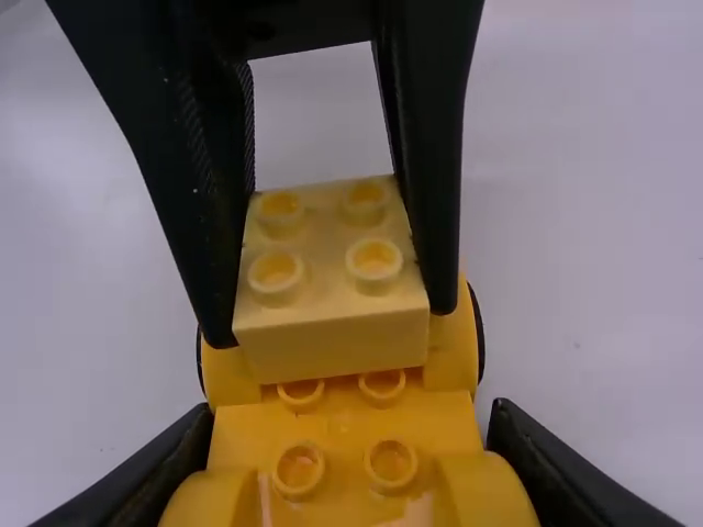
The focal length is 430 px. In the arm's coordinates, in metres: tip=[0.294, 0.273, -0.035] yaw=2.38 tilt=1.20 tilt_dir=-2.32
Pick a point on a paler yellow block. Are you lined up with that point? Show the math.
Paler yellow block: pixel (331, 304)
Spot straight below the gripper: (356, 426)
Offset right in the image ≈ -0.003 m
Offset up in the image ≈ 0.006 m
Image right, in the arm's axes = (cos(yaw), sin(yaw)) = (cos(2.38), sin(2.38)) = (-0.724, 0.690)
Image up, in the arm's axes = (-sin(yaw), cos(yaw)) = (-0.690, -0.724)
Move = offset right * image right + offset up * image up = -0.003 * (-0.724, 0.690) + 0.006 * (-0.690, -0.724) = (-0.002, -0.006) m
Goal = tip + move = (0.294, 0.273) + (-0.002, -0.006) = (0.292, 0.267) m
Distance to move = sqrt((-0.002)^2 + (-0.006)^2) = 0.006 m
Lined up (within 0.02 m)? 0.006 < 0.02, so yes
